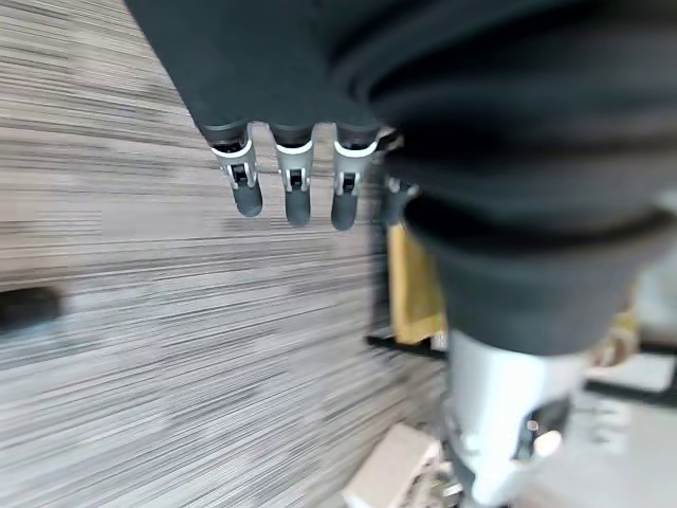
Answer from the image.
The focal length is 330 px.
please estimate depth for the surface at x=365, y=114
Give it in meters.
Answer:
Roughly 0.066 m from the viewpoint.
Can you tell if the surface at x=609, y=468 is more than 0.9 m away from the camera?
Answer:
yes
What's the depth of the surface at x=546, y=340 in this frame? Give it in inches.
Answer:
It's about 2.4 in away.
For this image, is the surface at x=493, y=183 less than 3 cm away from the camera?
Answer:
no
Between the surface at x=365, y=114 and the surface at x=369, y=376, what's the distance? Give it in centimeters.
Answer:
My estimate is 97.7 cm.
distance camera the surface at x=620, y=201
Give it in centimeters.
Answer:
Its depth is about 4.4 cm.
